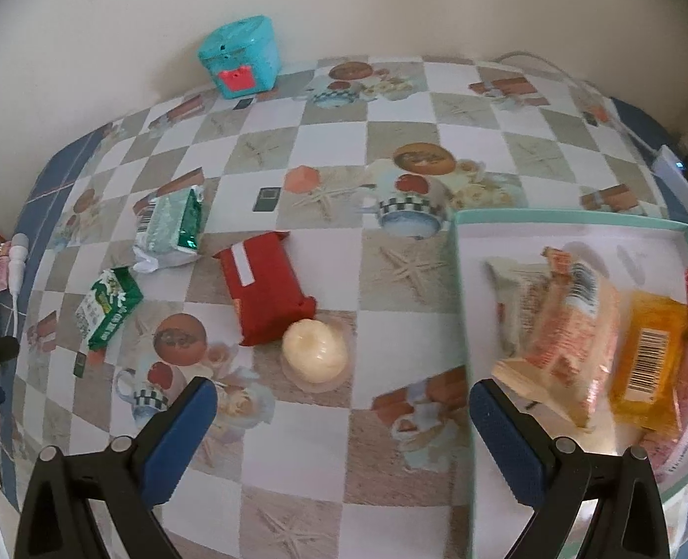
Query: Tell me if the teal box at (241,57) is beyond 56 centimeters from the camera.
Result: No.
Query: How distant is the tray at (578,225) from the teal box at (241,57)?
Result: 36.6 centimeters.
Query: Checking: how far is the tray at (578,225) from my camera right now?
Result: 18.3 centimeters.
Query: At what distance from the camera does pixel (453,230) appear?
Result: 17.9 centimeters.
